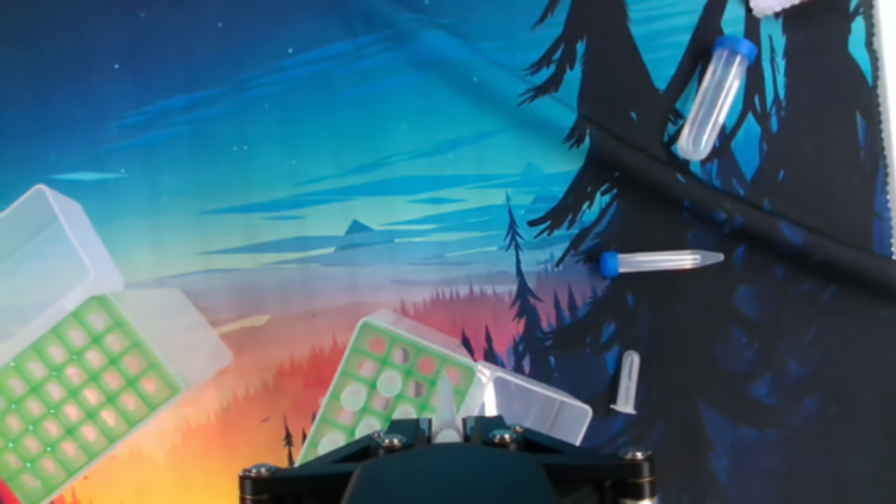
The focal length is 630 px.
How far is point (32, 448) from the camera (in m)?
0.410
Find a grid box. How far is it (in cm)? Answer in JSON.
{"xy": [70, 392], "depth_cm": 41.1}
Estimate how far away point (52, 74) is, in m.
0.538
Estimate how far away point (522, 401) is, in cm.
49.1
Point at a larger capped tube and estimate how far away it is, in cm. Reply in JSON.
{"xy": [711, 97], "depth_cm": 54.0}
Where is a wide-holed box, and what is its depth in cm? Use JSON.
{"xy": [399, 392], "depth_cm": 41.3}
